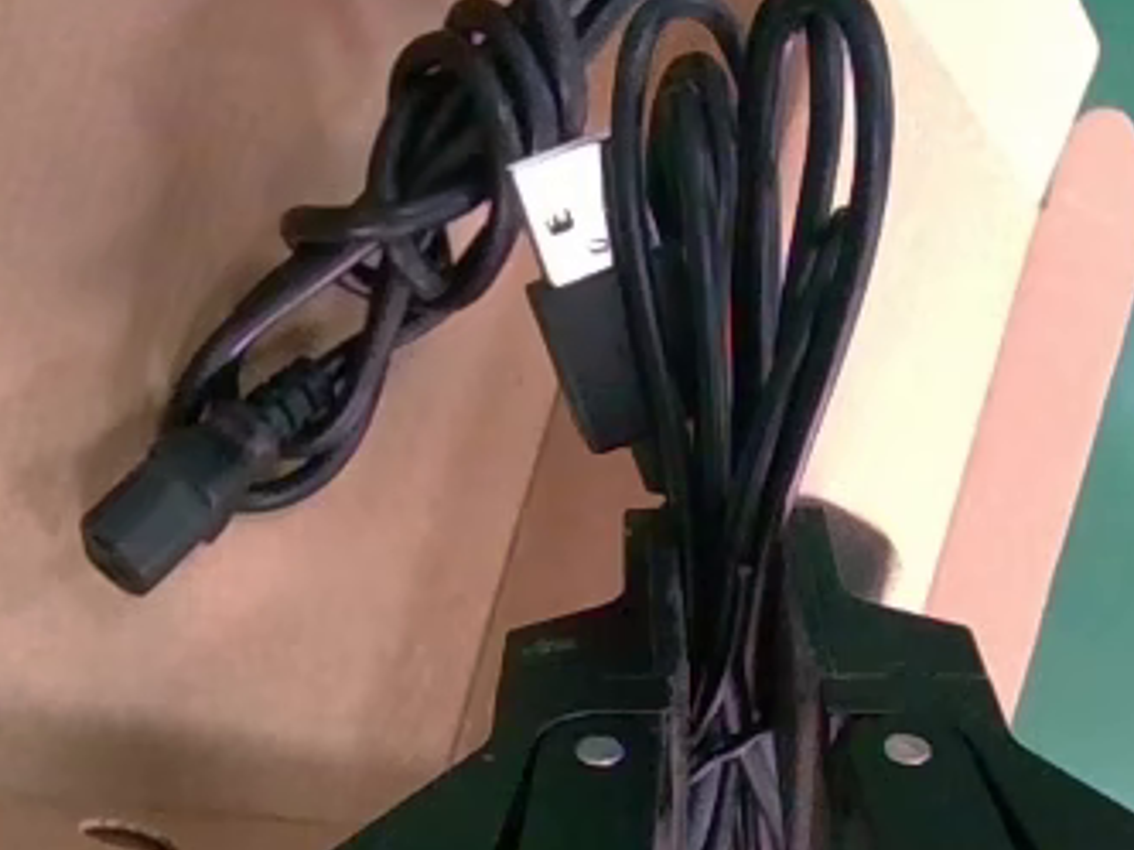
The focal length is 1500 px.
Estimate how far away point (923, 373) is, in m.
0.43
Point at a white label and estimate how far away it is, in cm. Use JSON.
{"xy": [585, 227], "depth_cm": 14.0}
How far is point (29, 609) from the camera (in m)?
0.30
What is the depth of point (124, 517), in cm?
28.7
